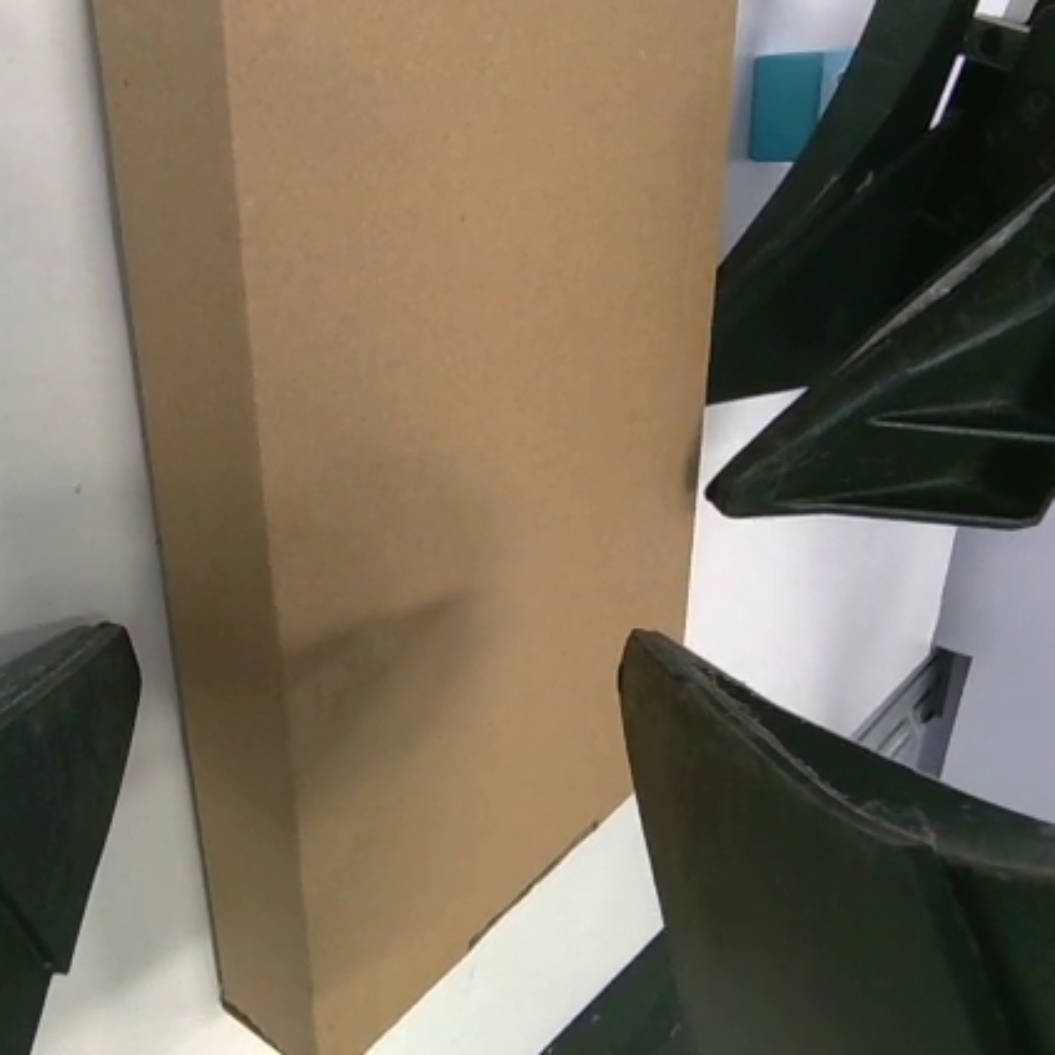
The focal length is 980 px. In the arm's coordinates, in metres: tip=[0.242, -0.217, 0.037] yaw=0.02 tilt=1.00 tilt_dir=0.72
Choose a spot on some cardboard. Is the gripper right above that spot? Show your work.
Cardboard: at (422, 153)
Spot straight below the gripper: (363, 638)
Gap right in the image ≈ 0.010 m
Gap up in the image ≈ 0.070 m
Image right, in the arm's axes = (cos(yaw), sin(yaw)) = (cos(0.02), sin(0.02)) = (1.000, 0.020)
Image up, in the arm's axes = (-sin(yaw), cos(yaw)) = (-0.020, 1.000)
Move = gap right × image right + gap up × image up = 0.010 × (1.000, 0.020) + 0.070 × (-0.020, 1.000) = (0.009, 0.070) m
New position = tip + move = (0.242, -0.217) + (0.009, 0.070) = (0.251, -0.147) m
Length of the move = √(0.009² + 0.070²) = 0.071 m
Lined up (within 0.02 m)? 0.071 ≥ 0.02, so no
